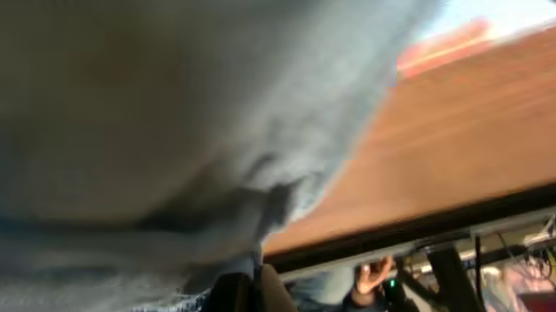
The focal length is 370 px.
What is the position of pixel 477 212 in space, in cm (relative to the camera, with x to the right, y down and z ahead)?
(16.2, 4.6, 31.4)

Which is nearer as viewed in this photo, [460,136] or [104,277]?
[104,277]

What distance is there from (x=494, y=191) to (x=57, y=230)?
0.284 meters

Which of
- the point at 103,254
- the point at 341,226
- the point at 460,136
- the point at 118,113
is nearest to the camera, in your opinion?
the point at 118,113

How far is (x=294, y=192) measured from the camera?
4.25 inches

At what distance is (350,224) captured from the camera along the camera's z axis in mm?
270

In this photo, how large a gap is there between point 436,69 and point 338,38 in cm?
3.9

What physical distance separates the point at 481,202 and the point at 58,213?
0.307 m

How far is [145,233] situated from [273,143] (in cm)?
4.1

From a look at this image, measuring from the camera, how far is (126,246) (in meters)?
0.096

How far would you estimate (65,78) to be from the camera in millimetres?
64

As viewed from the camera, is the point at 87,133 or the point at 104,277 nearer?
the point at 87,133

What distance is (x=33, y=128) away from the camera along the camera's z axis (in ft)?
0.222

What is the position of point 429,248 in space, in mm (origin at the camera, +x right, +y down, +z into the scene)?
(130, 80, 330)

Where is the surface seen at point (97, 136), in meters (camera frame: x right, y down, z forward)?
(-0.037, -0.004, 0.073)

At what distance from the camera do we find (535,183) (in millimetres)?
288

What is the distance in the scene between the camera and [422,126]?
13.9 centimetres

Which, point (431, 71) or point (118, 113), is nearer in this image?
point (118, 113)

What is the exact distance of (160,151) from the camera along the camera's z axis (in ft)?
0.267

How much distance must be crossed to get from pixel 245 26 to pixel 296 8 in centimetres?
1.1

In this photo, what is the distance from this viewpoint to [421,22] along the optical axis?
8.6 cm

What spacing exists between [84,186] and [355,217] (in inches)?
7.74

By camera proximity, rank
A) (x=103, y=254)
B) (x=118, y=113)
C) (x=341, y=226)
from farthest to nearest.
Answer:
(x=341, y=226), (x=103, y=254), (x=118, y=113)
